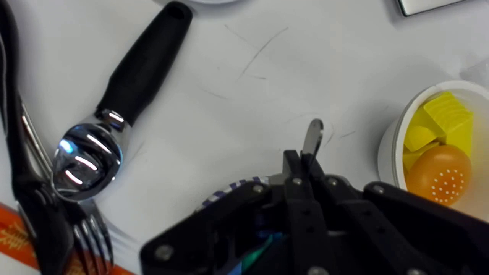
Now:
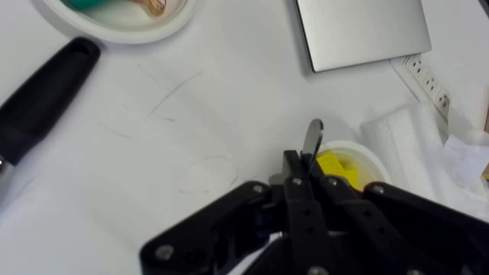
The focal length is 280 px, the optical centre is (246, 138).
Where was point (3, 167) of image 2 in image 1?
[124, 126]
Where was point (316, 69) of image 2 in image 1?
[407, 12]
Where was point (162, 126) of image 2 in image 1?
[254, 86]
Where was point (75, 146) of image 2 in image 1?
[177, 109]
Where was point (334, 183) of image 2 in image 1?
on the gripper
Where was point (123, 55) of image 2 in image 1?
[211, 17]
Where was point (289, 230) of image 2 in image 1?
on the gripper
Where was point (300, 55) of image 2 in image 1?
[386, 1]
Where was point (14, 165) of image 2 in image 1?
[131, 125]
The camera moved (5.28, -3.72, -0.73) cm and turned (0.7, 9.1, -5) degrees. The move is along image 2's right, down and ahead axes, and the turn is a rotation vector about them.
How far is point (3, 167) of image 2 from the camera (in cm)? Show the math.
Same point in image 1: (124, 126)
Lens distortion: small
Corrected for the turn = (124, 126) rotated by (-0.7, -9.1, 5) degrees = (68, 115)
Shift in x = 68 - 3 = 65 px
Pixels from centre = 68 - 246 = -178 px
Depth = (focal length * move right - pixels from centre * move ahead) / shift = (280 * 5.28 - (-178) * (-0.73)) / 65 = (1478.4 - 129.94) / 65 = 1348.46 / 65 = 20.7 cm
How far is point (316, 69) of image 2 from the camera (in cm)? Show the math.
Same point in image 1: (407, 12)
Lens distortion: small
Corrected for the turn = (407, 12) rotated by (-0.7, -9.1, 5) degrees = (361, 37)
Shift in x = 361 - 316 = 45 px
Pixels from centre = 361 - 246 = 115 px
Depth = (focal length * move right - pixels from centre * move ahead) / shift = (280 * 5.28 - 115 * (-0.73)) / 45 = (1478.4 - (-83.95)) / 45 = 1562.35 / 45 = 34.7 cm
